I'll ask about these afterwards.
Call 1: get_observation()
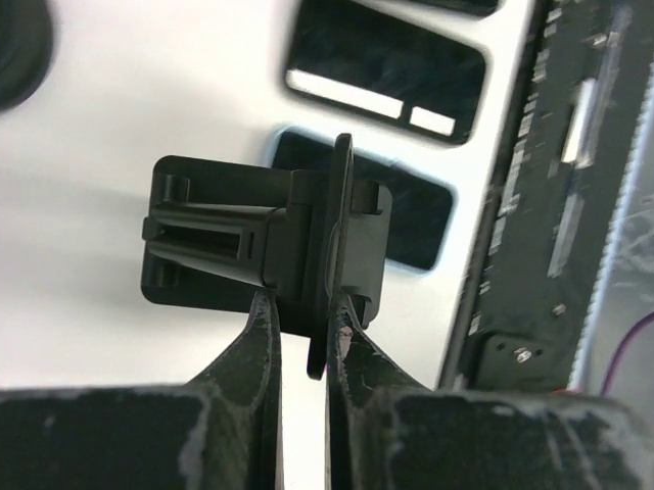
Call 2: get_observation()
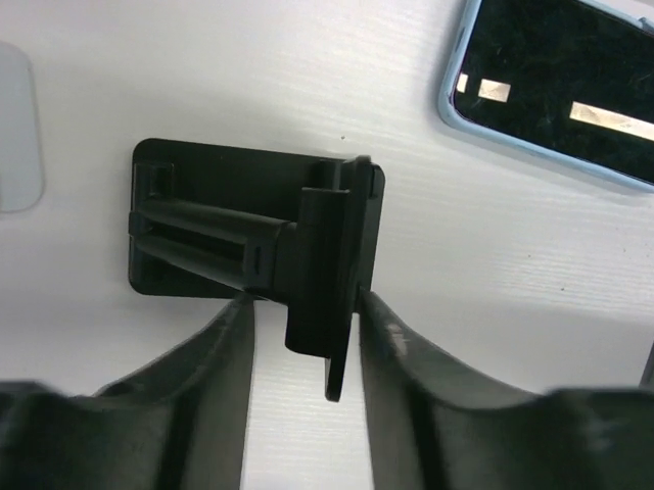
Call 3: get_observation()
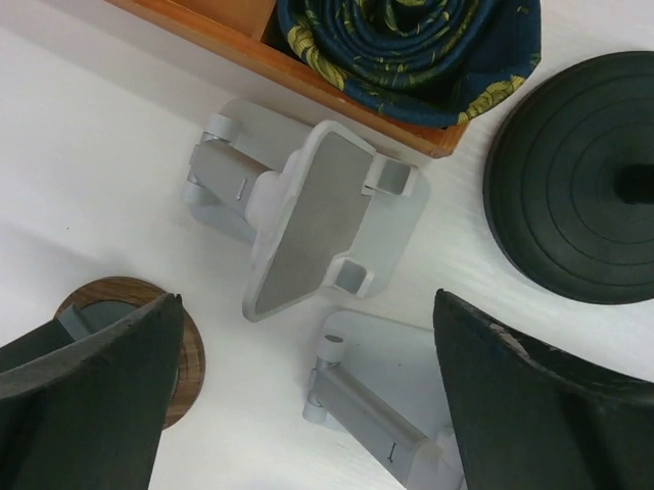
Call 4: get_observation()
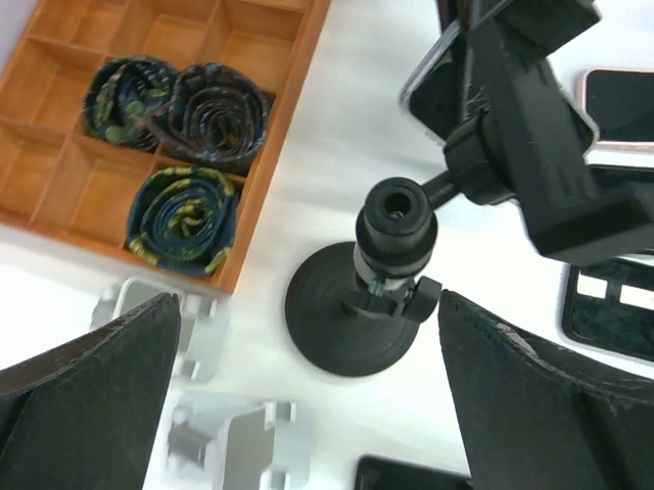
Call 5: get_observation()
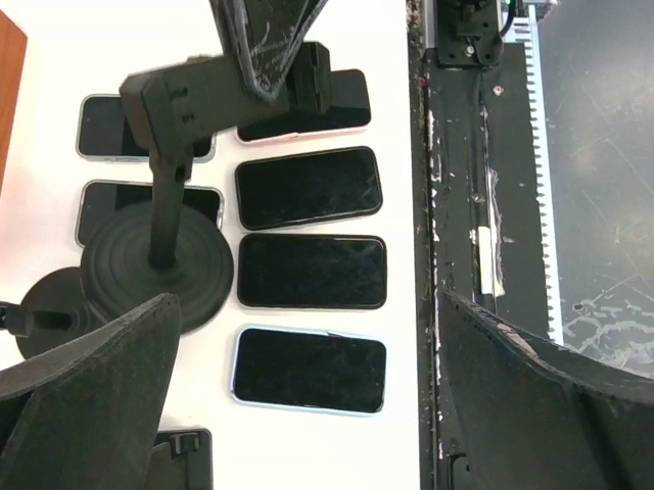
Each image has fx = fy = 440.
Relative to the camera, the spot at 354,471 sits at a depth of 421 mm.
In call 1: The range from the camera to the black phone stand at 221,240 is 165 mm.
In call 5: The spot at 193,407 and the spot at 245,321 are 98 mm apart.
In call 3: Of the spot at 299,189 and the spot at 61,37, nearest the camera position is the spot at 299,189.
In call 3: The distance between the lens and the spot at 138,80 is 225 mm.
